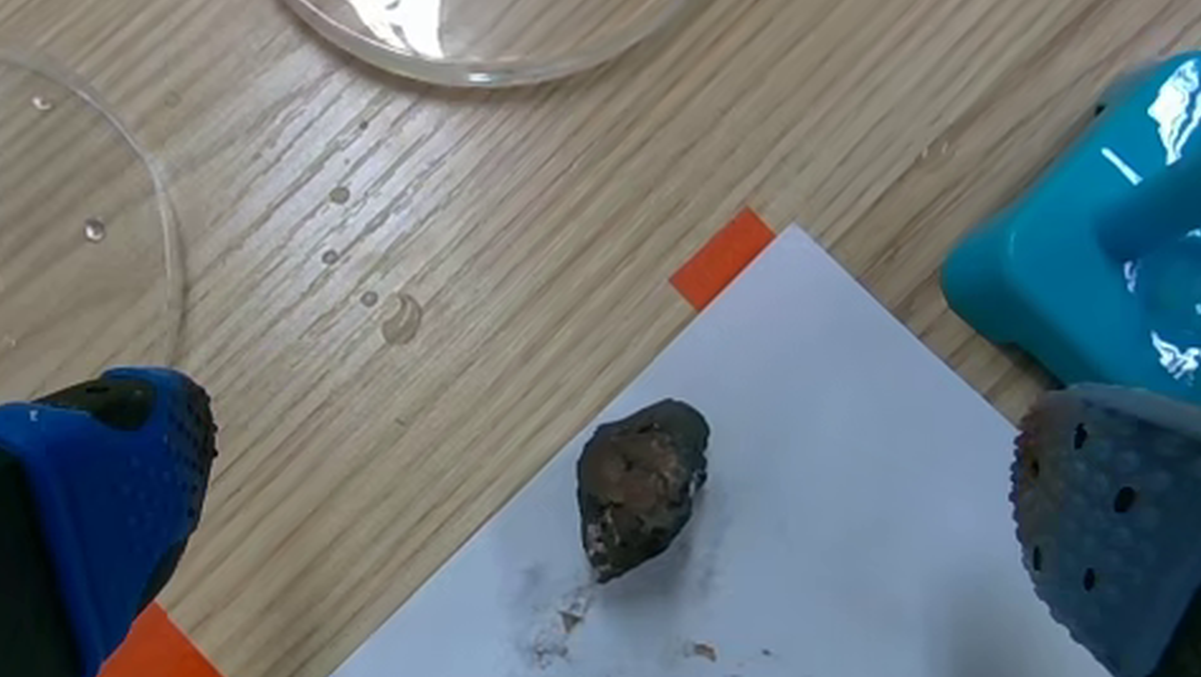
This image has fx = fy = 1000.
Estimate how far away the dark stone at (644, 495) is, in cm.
14.4
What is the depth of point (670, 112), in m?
0.173
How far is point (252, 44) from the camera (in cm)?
17.5
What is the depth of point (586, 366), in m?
0.165
